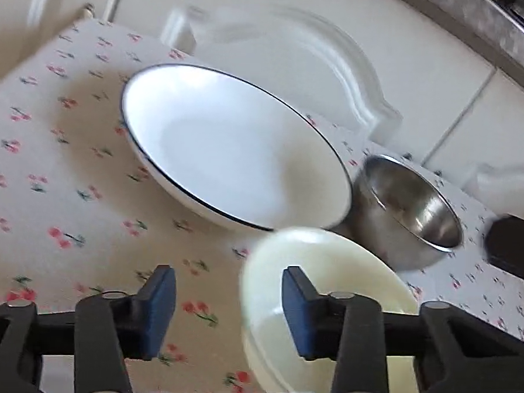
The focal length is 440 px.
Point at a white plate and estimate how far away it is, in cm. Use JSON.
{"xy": [219, 142], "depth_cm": 31.6}
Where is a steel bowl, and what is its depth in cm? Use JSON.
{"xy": [381, 219], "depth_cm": 27.4}
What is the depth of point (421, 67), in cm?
41.2
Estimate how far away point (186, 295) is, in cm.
20.3
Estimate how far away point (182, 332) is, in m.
0.185
